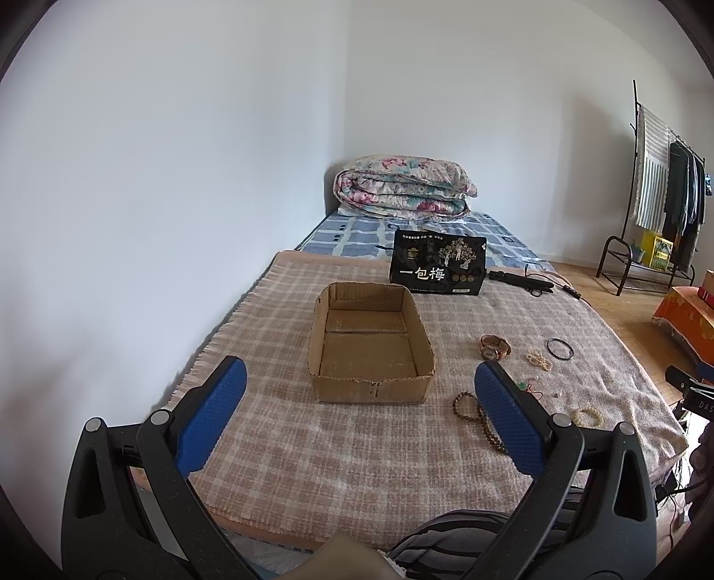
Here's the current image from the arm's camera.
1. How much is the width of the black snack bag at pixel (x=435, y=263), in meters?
around 0.145 meters
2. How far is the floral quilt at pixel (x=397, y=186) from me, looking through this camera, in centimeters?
around 132.9 centimeters
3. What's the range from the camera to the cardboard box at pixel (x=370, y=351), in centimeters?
around 46.2 centimeters
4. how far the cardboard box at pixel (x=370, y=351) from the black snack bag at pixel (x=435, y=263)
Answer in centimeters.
around 29.3 centimeters
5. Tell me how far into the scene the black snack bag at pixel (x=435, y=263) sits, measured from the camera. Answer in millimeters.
around 642 millimeters
